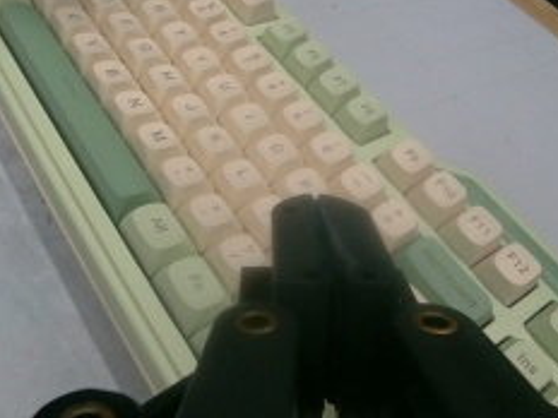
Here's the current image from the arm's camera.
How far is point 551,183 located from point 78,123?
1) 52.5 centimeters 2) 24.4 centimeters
2) 24.4 centimeters

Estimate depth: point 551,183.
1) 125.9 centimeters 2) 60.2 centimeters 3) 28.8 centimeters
3) 28.8 centimeters

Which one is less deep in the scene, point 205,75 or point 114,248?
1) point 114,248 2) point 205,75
1) point 114,248

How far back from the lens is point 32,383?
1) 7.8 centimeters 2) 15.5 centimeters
2) 15.5 centimeters

